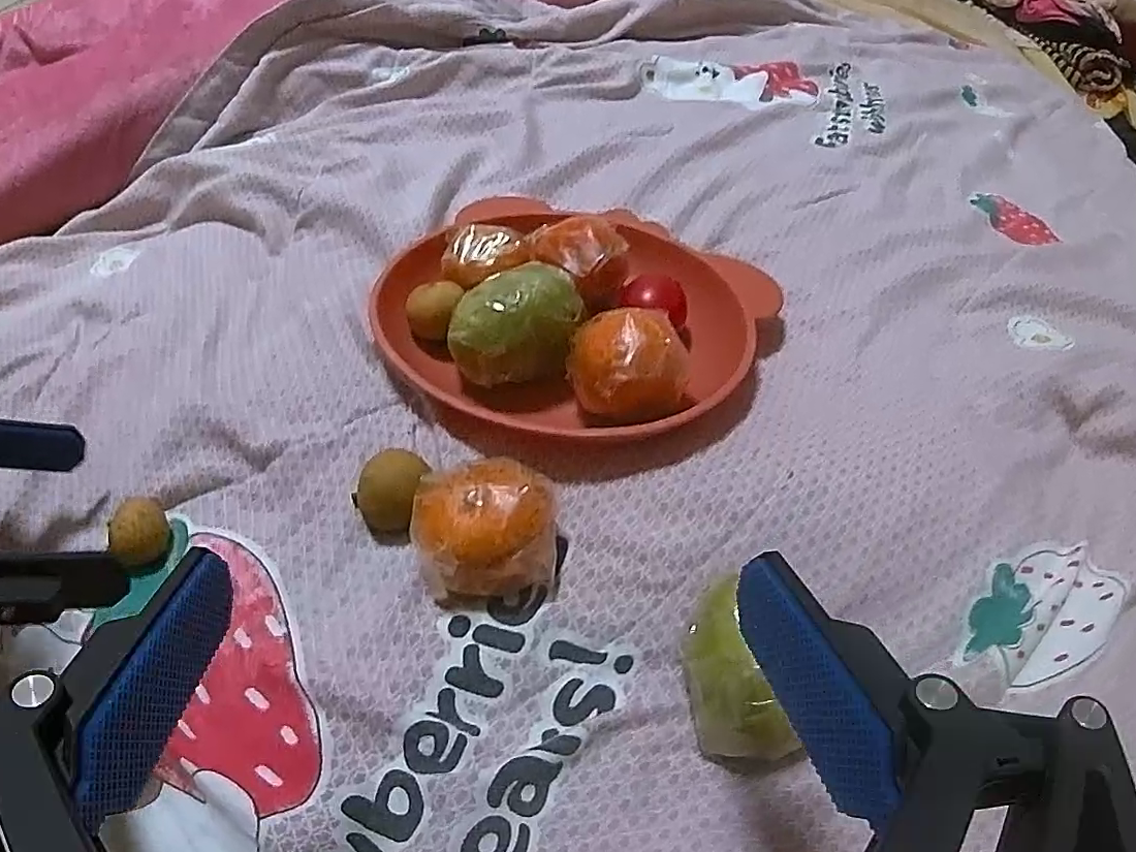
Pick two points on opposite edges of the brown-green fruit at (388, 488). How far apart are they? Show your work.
Physical size ≈ 3.0 cm
Opposite edges: (370, 532), (406, 449)
Size in the image = √((406 - 370)² + (532 - 449)²) = 90 px
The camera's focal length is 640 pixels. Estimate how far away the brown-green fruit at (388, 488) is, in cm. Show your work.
Depth = focal length · physical size / size in the image = 640 · 3.0 / 90 = 21.3 cm
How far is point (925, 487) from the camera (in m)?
0.171
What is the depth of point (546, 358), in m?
0.231
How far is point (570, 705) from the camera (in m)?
0.155
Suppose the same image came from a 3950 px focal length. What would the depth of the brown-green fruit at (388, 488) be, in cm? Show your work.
Depth = focal length · physical size / size in the image = 3950 · 3.0 / 90 = 131.7 cm
